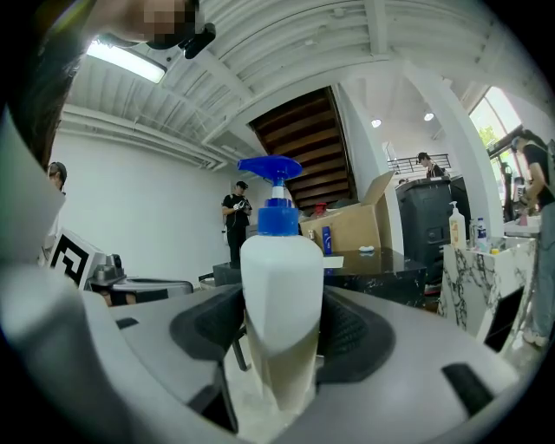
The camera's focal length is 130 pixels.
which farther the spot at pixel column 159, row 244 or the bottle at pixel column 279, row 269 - the spot at pixel column 159, row 244
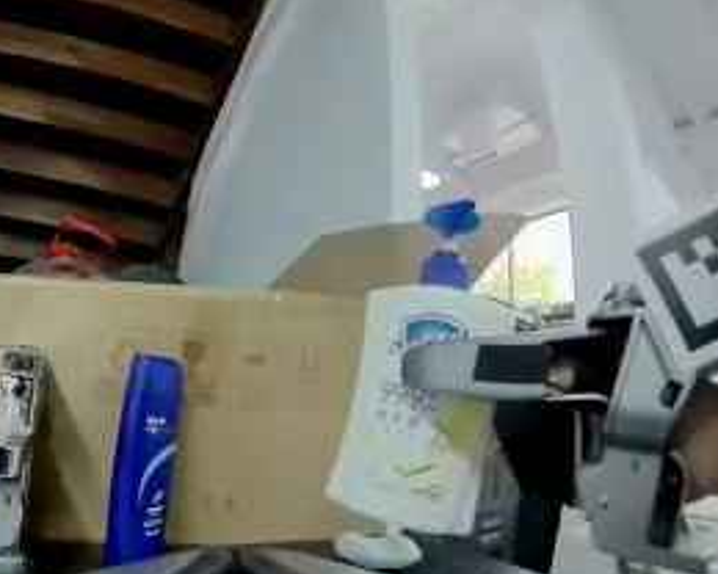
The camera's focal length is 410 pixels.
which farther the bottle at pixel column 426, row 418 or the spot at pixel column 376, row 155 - the spot at pixel column 376, row 155
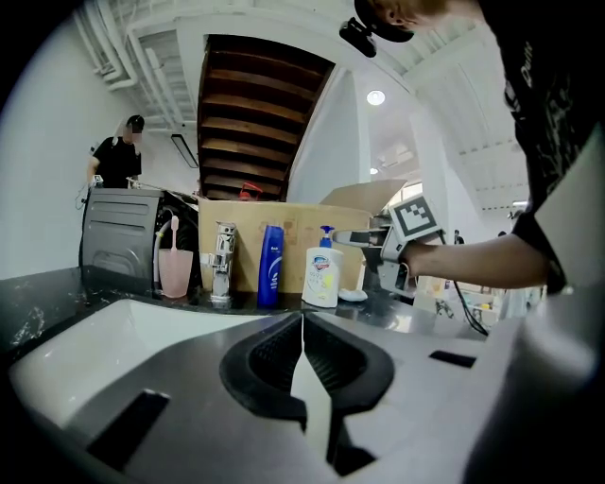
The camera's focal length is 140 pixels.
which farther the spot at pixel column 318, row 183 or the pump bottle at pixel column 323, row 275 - the spot at pixel column 318, row 183
